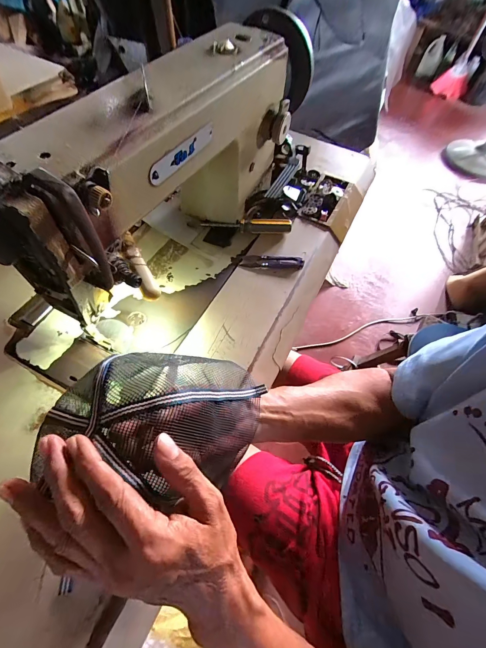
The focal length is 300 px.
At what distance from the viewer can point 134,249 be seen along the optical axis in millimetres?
309

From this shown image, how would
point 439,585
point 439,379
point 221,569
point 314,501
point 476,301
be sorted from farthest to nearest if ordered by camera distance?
1. point 476,301
2. point 314,501
3. point 439,379
4. point 439,585
5. point 221,569

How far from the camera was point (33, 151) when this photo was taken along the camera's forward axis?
0.214 meters

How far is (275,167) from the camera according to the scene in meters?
0.536

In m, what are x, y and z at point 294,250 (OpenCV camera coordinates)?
(0.083, -0.119, 0.484)

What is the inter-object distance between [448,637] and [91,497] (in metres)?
0.276

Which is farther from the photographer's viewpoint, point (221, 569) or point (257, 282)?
point (257, 282)

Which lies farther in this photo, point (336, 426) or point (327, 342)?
point (327, 342)

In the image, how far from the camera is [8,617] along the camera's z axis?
25.4cm

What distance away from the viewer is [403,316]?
1.407 metres

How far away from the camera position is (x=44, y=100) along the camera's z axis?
2.352 feet

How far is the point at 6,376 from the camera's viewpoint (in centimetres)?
35.2

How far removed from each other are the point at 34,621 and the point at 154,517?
0.652 feet

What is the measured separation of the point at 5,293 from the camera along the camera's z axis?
398 mm

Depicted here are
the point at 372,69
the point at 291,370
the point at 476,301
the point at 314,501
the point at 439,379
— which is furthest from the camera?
the point at 476,301

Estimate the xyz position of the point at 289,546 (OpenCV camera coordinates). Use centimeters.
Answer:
(6.0, 29.0, 38.7)

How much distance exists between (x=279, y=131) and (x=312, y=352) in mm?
938

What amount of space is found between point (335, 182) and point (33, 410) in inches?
23.94

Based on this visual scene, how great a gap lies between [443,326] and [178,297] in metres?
0.720

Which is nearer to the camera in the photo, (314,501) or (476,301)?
(314,501)

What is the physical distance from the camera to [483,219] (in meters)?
1.801

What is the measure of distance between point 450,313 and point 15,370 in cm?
148.9

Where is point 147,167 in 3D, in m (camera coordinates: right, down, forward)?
(-0.083, -0.136, 0.260)
